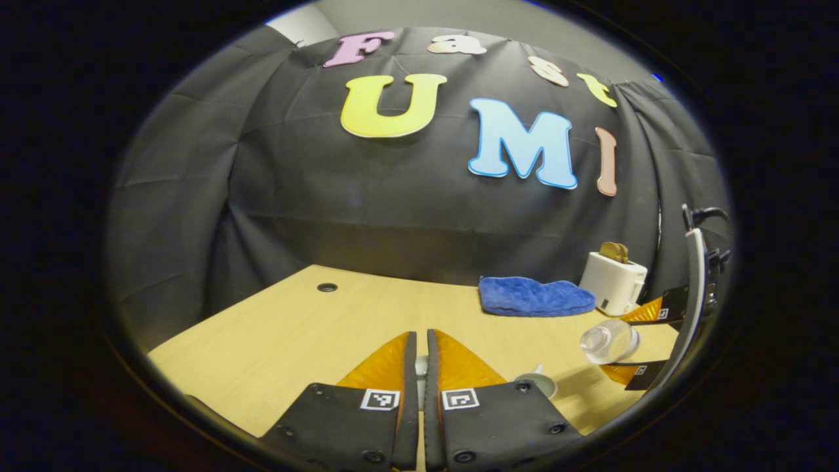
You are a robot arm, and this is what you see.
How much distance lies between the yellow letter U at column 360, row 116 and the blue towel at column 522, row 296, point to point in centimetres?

76.2 cm

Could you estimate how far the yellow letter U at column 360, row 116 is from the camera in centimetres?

51.8 cm

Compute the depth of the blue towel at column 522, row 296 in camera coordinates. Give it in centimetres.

50.0 cm

